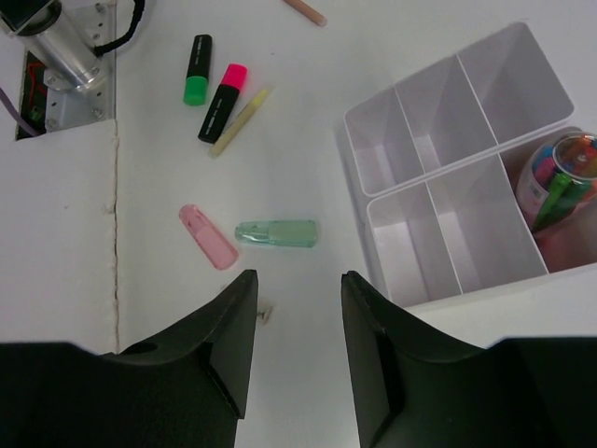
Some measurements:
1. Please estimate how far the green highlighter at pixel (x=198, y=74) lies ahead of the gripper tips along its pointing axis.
0.357 m ahead.
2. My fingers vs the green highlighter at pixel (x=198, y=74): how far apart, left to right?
It's 0.125 m left.
